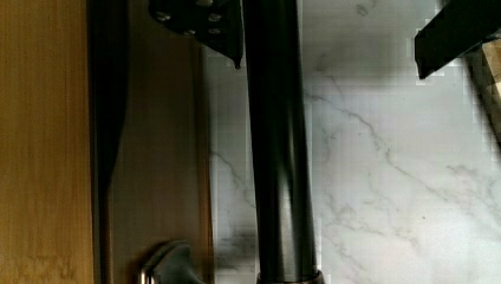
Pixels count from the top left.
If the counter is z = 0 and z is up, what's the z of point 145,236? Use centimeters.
Approximately 9.6 centimetres
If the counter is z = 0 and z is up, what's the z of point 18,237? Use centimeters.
Approximately 13.1 centimetres
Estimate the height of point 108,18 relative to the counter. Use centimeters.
Approximately 11.8 centimetres
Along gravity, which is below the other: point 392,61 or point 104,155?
Point 392,61
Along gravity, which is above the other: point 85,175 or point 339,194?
Point 85,175
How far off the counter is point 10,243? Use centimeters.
Approximately 13.1 centimetres
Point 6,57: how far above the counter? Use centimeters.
Approximately 13.0 centimetres
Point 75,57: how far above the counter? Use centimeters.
Approximately 13.0 centimetres
